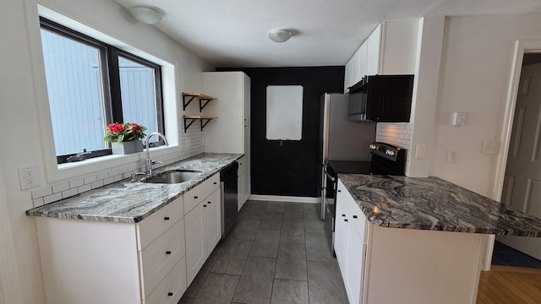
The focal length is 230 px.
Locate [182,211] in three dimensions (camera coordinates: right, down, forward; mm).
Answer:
(-650, 439, 1669)

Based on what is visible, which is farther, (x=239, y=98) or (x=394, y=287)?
(x=239, y=98)

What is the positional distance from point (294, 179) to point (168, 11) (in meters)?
2.94

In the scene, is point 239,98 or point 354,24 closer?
point 354,24

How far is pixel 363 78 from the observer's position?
6.72ft

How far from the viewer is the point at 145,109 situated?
8.05 ft

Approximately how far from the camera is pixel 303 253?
7.96ft

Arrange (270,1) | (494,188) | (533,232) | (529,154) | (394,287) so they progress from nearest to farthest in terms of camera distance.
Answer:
(533,232) < (394,287) < (270,1) < (494,188) < (529,154)

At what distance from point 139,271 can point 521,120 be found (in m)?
3.78

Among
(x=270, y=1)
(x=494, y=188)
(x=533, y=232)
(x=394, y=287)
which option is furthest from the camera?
(x=494, y=188)

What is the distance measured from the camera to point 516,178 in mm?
2502

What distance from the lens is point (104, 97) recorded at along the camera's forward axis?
1.91 meters

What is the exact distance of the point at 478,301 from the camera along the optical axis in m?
1.80

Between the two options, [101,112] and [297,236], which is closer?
[101,112]

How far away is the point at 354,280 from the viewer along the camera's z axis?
153 centimetres

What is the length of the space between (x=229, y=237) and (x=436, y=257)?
6.82 ft

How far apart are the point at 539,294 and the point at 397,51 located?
233 cm

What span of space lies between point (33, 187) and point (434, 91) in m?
2.87

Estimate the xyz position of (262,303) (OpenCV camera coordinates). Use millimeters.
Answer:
(-62, 1179, 1763)

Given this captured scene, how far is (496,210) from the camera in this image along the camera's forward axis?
131cm

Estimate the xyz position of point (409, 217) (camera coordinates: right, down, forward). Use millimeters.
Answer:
(747, 352, 1218)

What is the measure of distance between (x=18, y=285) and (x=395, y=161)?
269cm

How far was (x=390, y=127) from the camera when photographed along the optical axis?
2.49 meters
